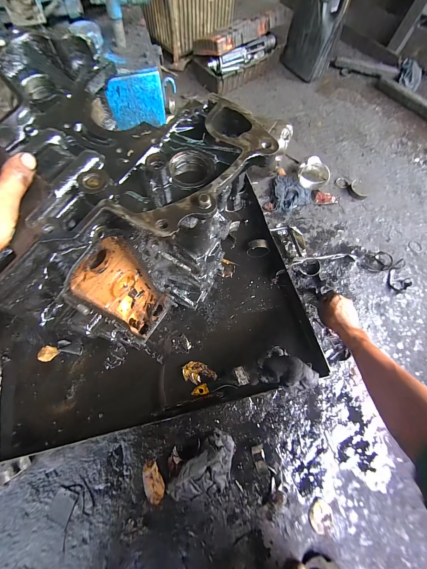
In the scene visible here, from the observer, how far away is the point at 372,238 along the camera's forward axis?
2.642 feet

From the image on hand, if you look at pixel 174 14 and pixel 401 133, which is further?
pixel 401 133

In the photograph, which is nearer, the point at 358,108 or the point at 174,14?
the point at 174,14

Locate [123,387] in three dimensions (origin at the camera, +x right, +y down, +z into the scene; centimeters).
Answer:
(-30.5, 34.8, 77.0)

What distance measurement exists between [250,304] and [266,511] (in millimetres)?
468

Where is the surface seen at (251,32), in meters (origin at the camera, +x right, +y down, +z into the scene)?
(0.144, -0.985, 0.930)

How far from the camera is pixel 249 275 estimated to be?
2.338 feet

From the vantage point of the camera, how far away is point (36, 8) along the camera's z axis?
0.527 metres

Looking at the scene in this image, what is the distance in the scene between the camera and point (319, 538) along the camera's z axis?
1.674 ft

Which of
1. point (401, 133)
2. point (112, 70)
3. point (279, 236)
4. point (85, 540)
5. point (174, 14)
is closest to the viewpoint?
point (112, 70)

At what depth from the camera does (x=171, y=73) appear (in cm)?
107.4

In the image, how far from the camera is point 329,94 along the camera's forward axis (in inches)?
42.49

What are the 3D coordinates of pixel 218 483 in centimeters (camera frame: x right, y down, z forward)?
(1.0, 45.1, 52.8)

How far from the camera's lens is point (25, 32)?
0.972ft

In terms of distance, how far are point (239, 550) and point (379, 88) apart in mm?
1690

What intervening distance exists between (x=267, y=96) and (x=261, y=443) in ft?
4.321

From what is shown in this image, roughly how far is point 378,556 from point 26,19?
1450 millimetres

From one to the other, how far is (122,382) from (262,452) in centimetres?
47.5

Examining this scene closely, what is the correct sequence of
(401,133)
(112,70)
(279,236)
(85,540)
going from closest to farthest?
(112,70), (85,540), (279,236), (401,133)

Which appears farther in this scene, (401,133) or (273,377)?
(401,133)

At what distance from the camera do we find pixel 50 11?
0.556 metres

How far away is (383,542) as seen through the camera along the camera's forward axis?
514mm

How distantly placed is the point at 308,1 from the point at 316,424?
1.481 metres
